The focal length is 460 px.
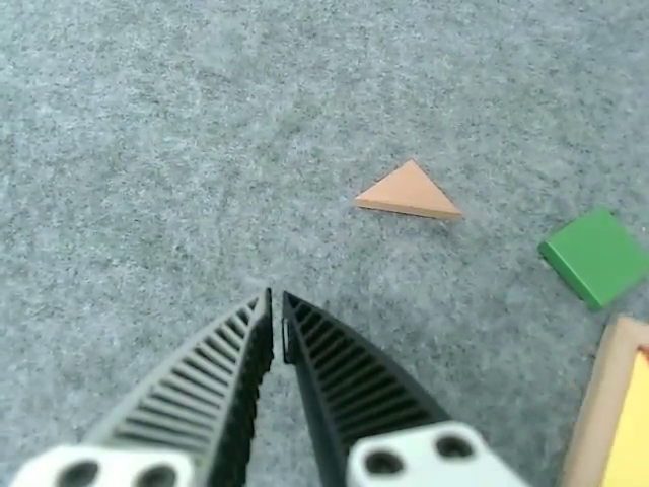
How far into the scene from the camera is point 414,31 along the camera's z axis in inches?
9.02

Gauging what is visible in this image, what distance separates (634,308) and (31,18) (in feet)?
0.995

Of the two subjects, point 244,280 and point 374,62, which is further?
point 374,62

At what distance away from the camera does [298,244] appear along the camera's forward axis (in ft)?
0.607

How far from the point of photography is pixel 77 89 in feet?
0.690

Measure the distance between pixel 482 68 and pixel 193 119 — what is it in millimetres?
139

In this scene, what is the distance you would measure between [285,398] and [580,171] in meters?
0.157

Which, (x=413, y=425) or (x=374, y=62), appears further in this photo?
(x=374, y=62)

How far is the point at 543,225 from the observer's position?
19.1 cm

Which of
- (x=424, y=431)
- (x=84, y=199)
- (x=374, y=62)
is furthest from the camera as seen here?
(x=374, y=62)

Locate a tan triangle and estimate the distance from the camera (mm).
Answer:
[411,191], 195 mm

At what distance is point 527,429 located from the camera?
16.1 centimetres

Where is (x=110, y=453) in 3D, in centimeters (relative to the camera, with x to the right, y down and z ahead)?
(-3.4, 3.2, 7.2)

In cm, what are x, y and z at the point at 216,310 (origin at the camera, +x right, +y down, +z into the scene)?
(-4.1, 2.4, 17.4)

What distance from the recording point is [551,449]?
0.522 ft

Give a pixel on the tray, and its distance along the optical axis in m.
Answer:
[599,400], 0.163 m

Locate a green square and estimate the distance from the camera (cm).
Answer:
(596,256), 18.4 cm

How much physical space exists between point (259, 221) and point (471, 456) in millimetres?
132

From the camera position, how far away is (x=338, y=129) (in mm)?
206

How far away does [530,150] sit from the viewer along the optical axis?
0.204m
